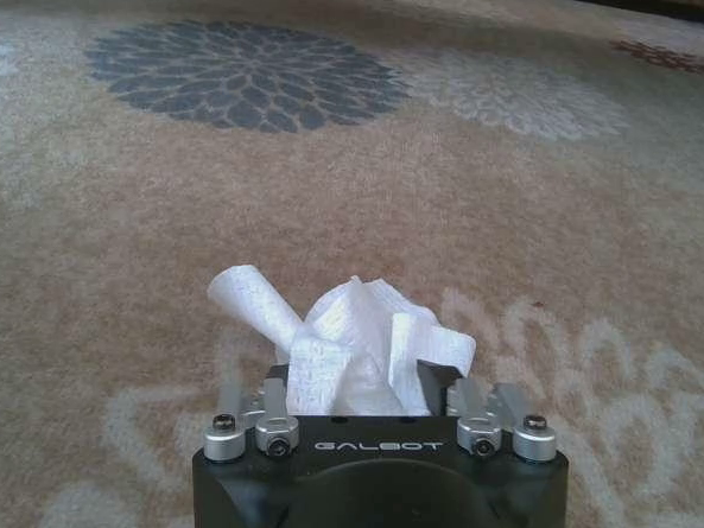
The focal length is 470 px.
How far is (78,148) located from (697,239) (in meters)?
0.51

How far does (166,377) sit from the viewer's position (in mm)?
215

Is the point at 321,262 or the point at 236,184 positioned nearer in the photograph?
the point at 321,262

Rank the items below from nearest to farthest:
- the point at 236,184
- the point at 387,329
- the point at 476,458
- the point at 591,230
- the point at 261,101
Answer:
the point at 476,458, the point at 387,329, the point at 236,184, the point at 591,230, the point at 261,101

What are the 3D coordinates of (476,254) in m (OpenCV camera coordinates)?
(0.088, -0.007, 0.332)

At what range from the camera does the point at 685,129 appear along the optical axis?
61.8 centimetres

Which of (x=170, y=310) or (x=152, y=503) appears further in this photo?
(x=170, y=310)

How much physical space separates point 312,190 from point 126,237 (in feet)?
0.46

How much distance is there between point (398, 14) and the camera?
2.972 feet

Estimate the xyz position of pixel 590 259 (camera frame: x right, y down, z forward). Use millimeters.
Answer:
(178, -4, 349)

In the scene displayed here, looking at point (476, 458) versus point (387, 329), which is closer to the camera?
point (476, 458)

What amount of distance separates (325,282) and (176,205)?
124mm

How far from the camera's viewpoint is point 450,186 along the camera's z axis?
1.315 feet

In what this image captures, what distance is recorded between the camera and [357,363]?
0.20m

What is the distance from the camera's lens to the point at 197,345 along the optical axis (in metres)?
0.23

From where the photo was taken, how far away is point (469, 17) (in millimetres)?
989

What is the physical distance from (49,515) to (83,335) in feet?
0.28

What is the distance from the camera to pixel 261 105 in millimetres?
476

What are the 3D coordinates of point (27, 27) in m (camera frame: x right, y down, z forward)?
(-0.390, -0.285, 0.547)

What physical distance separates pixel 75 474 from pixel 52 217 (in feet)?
0.59

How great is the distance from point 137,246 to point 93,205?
0.06 metres

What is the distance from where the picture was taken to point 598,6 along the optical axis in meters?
1.39

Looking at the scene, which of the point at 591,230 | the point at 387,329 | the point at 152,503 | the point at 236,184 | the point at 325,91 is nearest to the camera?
the point at 152,503
